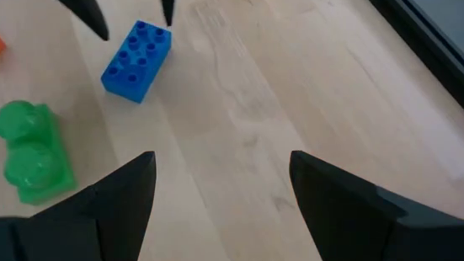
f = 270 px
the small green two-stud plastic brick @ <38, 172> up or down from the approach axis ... Down.
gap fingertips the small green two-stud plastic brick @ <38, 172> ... 11.2 centimeters.
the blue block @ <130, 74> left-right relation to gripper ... Left.
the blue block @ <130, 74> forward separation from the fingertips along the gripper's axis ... 10.5 centimeters.
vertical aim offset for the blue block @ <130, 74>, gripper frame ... Up by 1.3 centimeters.
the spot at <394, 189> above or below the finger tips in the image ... Below.
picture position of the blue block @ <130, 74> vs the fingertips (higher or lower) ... Higher.
